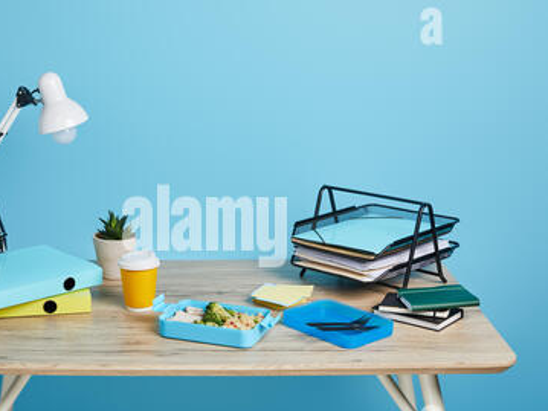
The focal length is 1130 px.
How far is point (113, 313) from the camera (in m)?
2.441
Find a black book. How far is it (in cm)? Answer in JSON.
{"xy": [425, 320], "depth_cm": 233.0}
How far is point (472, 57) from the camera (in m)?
2.832
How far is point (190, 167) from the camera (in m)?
2.883
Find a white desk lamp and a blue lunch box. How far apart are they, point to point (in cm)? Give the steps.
White desk lamp: pixel (49, 124), depth: about 242.3 cm
Blue lunch box: pixel (212, 330), depth: about 226.0 cm
Offset in the image plane: about 55.4 cm
Depth offset = 242.3 - 226.0 = 16.3 cm
Total distance = sqrt(offset in the image plane^2 + depth offset^2) = sqrt(55.4^2 + 16.3^2) = 57.7 cm
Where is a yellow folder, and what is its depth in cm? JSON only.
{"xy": [26, 309], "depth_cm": 241.3}
